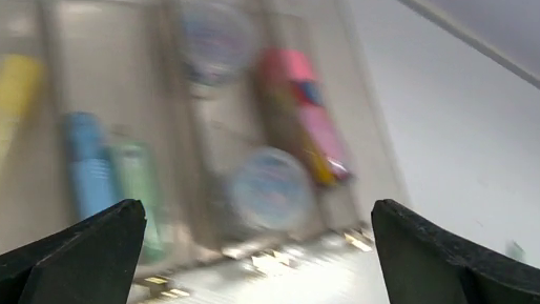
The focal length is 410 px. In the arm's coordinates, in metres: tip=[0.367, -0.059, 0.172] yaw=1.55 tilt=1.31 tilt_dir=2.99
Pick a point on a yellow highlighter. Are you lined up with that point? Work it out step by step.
Yellow highlighter: at (16, 82)
Going straight down, the gripper lands at: (164, 267)
Error right in the image ~ -0.113 m
Error up in the image ~ 0.113 m
Image right, in the arm's axes = (cos(yaw), sin(yaw)) = (cos(1.55), sin(1.55)) = (0.021, 1.000)
Image up, in the arm's axes = (-sin(yaw), cos(yaw)) = (-1.000, 0.021)
Move = error right * image right + error up * image up = -0.113 * (0.021, 1.000) + 0.113 * (-1.000, 0.021) = (-0.115, -0.111) m
New position = tip + move = (0.367, -0.059) + (-0.115, -0.111) = (0.252, -0.170) m
Length of the move = sqrt((-0.115)**2 + (-0.111)**2) = 0.160 m
Lined up (within 0.02 m)? 0.160 >= 0.02, so no
